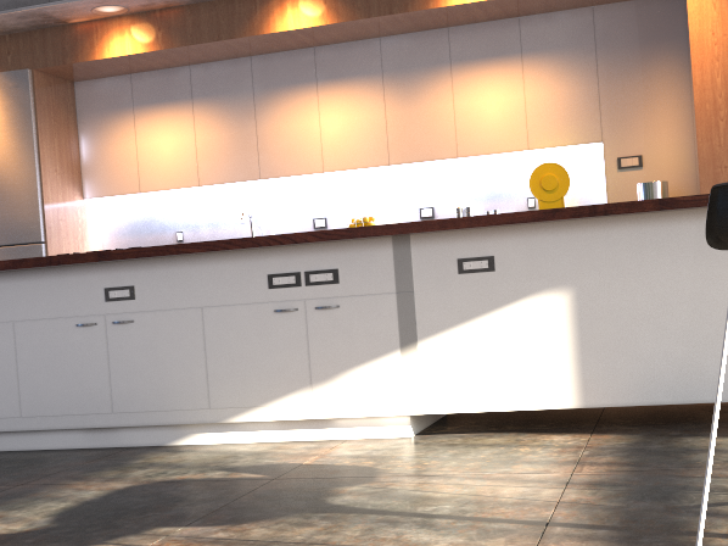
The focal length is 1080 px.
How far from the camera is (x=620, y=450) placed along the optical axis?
410 cm

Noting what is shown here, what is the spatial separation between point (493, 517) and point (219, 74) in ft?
18.0

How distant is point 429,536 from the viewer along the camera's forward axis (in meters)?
2.90

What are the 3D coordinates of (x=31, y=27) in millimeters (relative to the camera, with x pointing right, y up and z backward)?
(-2358, 1734, -7654)

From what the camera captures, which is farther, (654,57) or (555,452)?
(654,57)

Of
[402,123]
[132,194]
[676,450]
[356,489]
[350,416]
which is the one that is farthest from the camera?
[132,194]

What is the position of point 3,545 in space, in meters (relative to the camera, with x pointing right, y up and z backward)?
(-1.08, -0.82, -3.19)

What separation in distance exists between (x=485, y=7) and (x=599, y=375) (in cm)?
326

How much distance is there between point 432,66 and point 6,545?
5096 millimetres

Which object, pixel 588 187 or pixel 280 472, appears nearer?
pixel 280 472

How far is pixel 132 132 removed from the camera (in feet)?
26.7

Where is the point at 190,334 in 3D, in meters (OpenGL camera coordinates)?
(-0.83, -0.29, -5.11)

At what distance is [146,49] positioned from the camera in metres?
7.49

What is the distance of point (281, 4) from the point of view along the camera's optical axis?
284 inches

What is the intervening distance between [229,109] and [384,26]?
1354 mm

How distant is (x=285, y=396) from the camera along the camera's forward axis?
498 centimetres

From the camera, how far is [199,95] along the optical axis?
797 cm

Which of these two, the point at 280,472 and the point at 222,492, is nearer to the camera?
the point at 222,492

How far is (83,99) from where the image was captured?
8.24 metres

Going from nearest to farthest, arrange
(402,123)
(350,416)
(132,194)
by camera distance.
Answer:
1. (350,416)
2. (402,123)
3. (132,194)

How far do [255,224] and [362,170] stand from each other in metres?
0.97

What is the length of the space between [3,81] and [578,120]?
4063mm

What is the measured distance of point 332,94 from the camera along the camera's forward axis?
7695 millimetres
